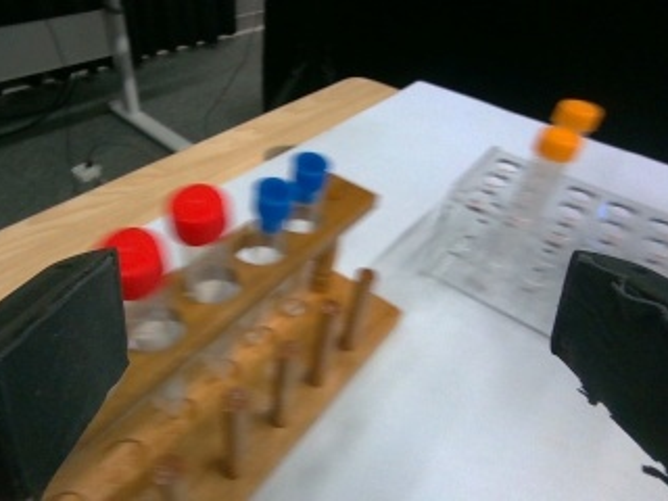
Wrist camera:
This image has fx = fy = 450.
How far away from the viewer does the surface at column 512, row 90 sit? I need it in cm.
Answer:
109
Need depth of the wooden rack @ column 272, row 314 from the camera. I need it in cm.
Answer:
26
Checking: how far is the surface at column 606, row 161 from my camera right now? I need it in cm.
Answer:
49
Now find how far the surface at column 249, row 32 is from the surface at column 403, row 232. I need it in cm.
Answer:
260
